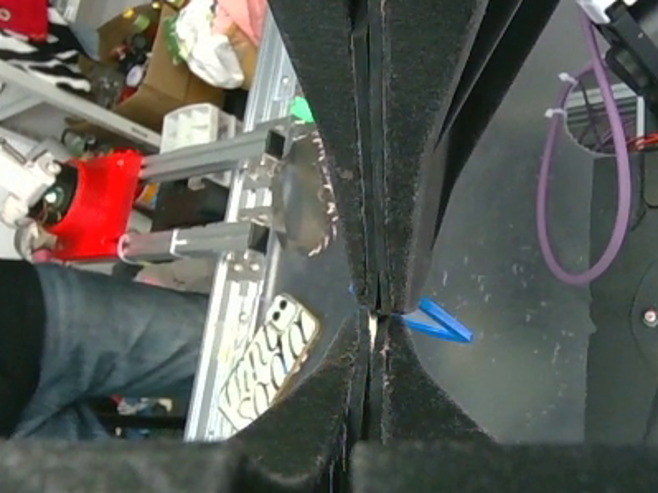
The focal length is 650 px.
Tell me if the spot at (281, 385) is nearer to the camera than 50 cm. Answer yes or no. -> No.
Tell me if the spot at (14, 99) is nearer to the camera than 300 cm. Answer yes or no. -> Yes.
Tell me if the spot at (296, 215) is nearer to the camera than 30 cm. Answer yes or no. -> No.
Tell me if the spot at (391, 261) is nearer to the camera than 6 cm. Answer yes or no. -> No.
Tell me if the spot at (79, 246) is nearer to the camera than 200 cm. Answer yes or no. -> Yes.
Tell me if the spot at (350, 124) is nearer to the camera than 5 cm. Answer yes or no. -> No.
